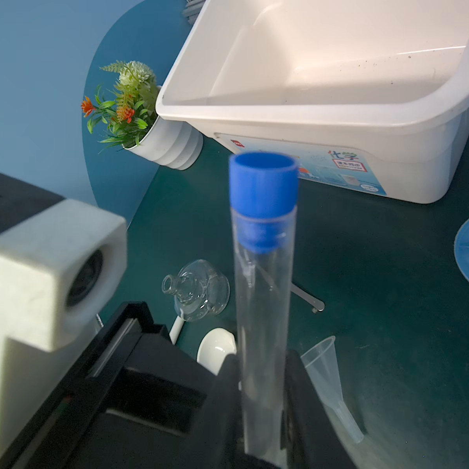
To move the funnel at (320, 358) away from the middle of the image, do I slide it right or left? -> right
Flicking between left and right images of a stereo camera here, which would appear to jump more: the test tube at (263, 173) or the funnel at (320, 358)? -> the test tube
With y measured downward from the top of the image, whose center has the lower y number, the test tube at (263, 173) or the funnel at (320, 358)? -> the test tube
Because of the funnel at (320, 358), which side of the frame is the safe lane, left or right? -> left
